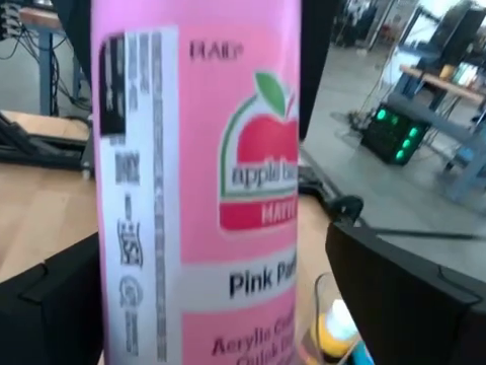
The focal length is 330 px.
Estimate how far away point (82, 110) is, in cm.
215.0
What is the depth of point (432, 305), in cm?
6.4
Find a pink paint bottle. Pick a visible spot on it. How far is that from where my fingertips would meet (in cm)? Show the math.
Where the fingertips would meet: at (234, 235), depth ≈ 10.9 cm
Pink paint bottle: at (195, 59), depth ≈ 5.9 cm
Forward = object depth - fingertip depth = 5.9 - 10.9 = -5.0 cm
Right of the fingertips ≈ -1.2 cm
Down from the fingertips ≈ -4.0 cm
Distance = √(forward² + right² + down²) = √((-5.0)² + (-1.2)² + (-4.0)²) = 6.5 cm
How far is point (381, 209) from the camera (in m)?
2.411
